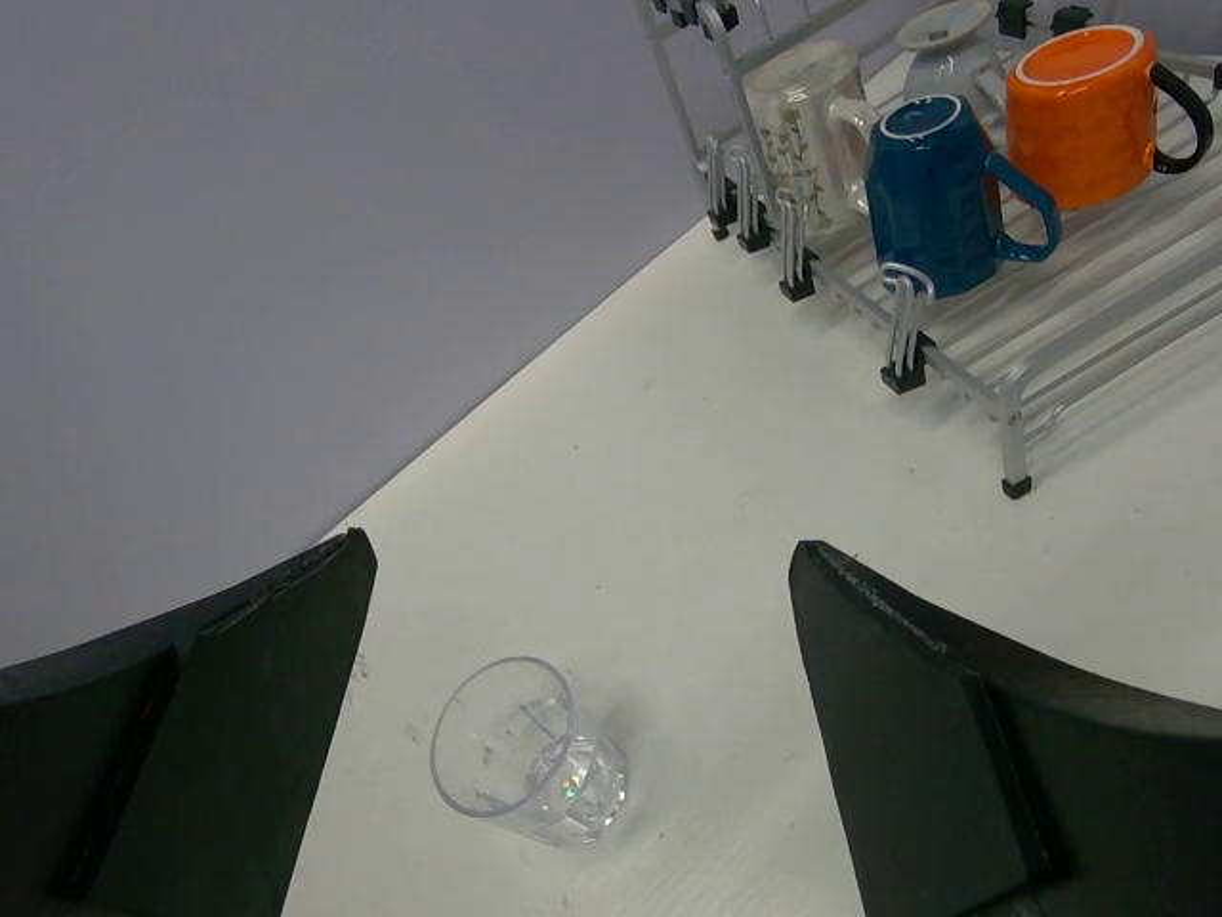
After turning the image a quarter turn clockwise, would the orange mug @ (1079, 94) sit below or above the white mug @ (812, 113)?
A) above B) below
B)
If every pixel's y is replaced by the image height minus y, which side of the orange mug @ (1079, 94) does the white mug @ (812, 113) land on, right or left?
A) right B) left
B)
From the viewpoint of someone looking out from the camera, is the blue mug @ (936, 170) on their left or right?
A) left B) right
B)
